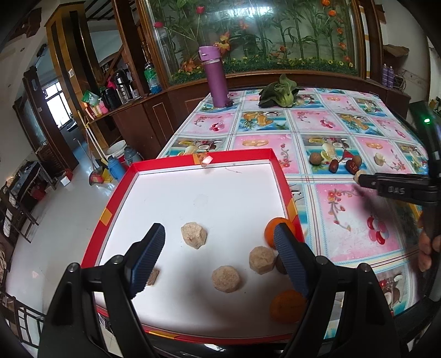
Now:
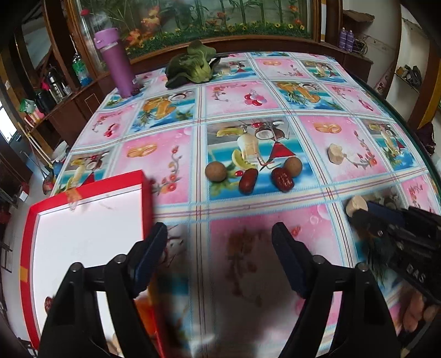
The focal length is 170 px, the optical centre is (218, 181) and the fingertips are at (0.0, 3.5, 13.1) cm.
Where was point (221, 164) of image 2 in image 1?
[319, 154]
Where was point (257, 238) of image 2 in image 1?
[343, 194]
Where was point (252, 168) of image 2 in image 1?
[335, 159]
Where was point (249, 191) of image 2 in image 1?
[335, 170]
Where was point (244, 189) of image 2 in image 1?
[333, 169]
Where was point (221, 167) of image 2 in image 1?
[320, 156]
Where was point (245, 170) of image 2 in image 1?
[332, 160]
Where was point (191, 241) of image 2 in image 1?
[306, 193]
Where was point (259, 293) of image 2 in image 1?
[348, 223]
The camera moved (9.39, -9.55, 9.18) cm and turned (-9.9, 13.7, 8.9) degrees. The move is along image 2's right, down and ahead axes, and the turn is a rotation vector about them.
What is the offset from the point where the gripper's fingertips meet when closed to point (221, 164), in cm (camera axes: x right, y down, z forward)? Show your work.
Match in image 1: (319, 154)
Lens distortion: too large to triangulate
Depth by eye ≈ 17.7 cm
Right of the camera = (x − centre x) × depth / focal length = (221 − 218) × 17.7 / 170 = 0.3 cm
Down from the camera = (y − centre y) × depth / focal length = (164 − 181) × 17.7 / 170 = -1.8 cm
From the fingertips = (right, down, depth) − fingertips = (0.3, -1.8, 17.7) − (0.0, 3.5, 13.1) = (0.3, -5.3, 4.6) cm
Between the fingers? no
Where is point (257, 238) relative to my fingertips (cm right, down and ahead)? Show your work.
Match in image 1: (343, 194)
Lens distortion: large, but it mostly cancels out here
Without the rotation = (343, 194) rotated by (9.9, -13.7, -8.9) degrees = (288, 150)
Disparity in y = 150 − 238 = -88 px
Pixels from centre = 150 − 181 = -31 px
Depth = (focal length × move down − pixels from centre × move ahead) / disparity = (170 × (-9.55) − (-31) × 9.18) / (-88) = (-1623.5 − (-284.58)) / (-88) = -1338.92 / (-88) = 15.2 cm
Right of the camera ≈ 3.7 cm
Down from the camera ≈ 5.4 cm
From the fingertips = (right, down, depth) − fingertips = (3.7, 5.4, 15.2) − (0.0, 3.5, 13.1) = (3.7, 1.9, 2.1) cm
Between the fingers? no
